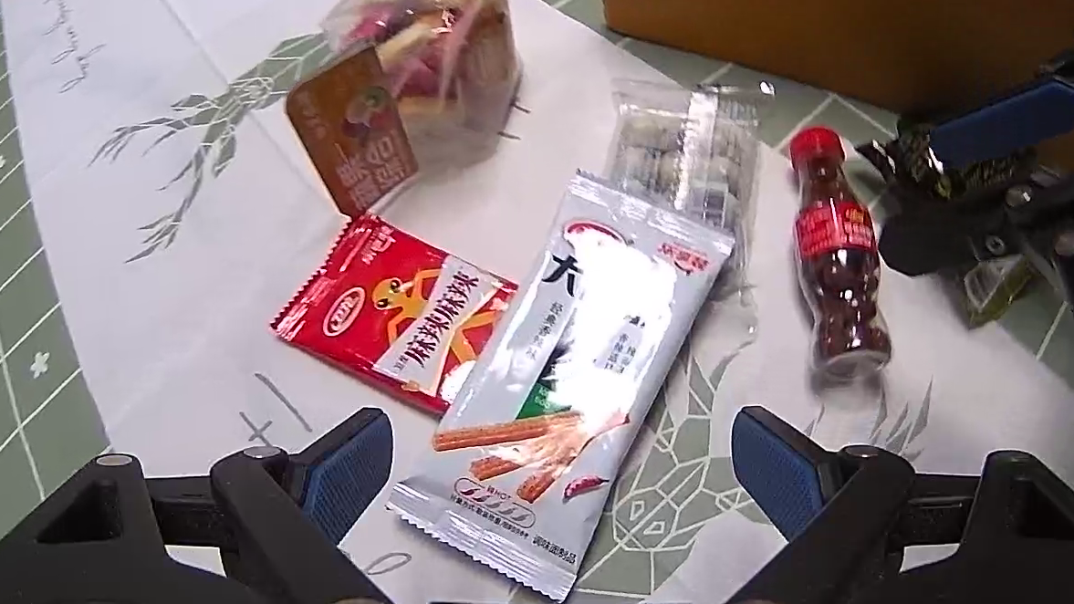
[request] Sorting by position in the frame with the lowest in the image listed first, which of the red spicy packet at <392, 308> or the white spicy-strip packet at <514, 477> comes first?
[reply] the white spicy-strip packet
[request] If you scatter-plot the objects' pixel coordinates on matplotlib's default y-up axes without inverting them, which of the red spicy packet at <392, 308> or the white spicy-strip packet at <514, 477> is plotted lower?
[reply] the red spicy packet
